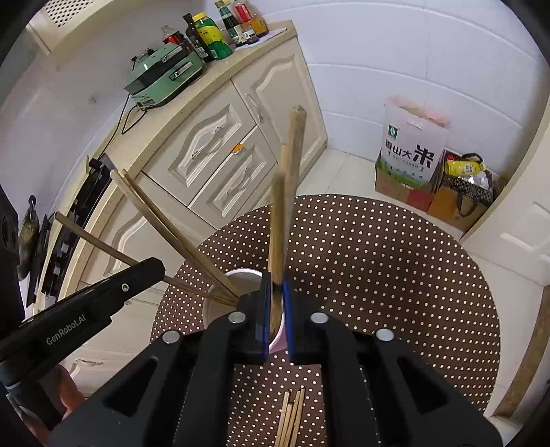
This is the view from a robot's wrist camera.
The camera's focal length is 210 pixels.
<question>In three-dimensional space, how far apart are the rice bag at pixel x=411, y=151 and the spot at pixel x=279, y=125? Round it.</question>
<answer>54 cm</answer>
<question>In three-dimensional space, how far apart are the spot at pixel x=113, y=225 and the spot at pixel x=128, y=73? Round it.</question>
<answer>77 cm</answer>
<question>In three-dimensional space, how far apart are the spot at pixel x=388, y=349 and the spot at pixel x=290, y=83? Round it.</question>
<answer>94 cm</answer>
